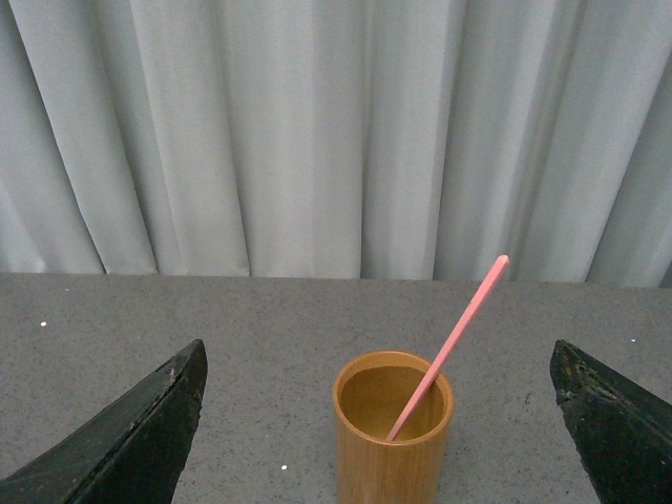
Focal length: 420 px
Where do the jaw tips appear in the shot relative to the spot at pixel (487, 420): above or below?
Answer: Above.
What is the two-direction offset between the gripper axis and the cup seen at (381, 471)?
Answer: Right: 21 millimeters; down: 188 millimeters.
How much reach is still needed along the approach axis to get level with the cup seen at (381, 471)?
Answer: 89 millimeters.
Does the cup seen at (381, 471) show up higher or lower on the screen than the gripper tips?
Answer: Lower.
